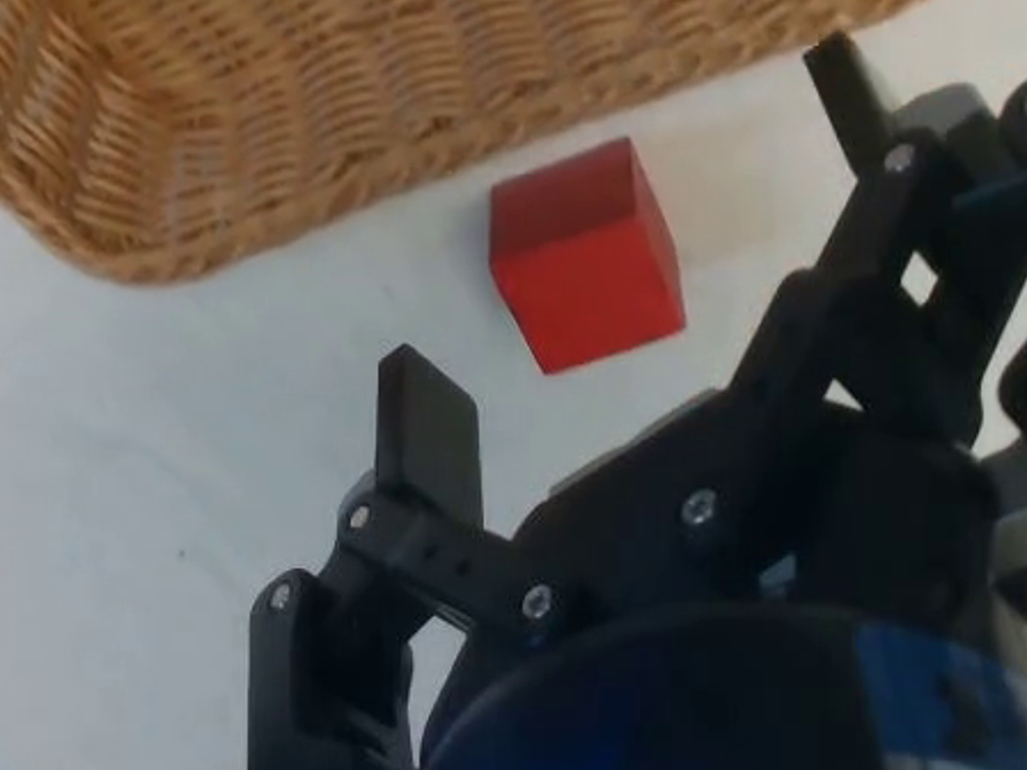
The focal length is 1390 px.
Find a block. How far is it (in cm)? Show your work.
Position in the image: (585, 269)
Edges: (549, 167), (617, 352)
Span in the image = sqrt((617 - 549)**2 + (352 - 167)**2) = 197 px
Real span ~ 6.4 cm
Distance from the camera = focal length * real span / span in the image = 1390 * 6.4 / 197 = 45.2 cm
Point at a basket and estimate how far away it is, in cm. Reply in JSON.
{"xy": [173, 120], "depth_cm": 43.4}
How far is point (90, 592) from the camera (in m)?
0.608
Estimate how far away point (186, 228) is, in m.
0.418
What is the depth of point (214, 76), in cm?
42.7
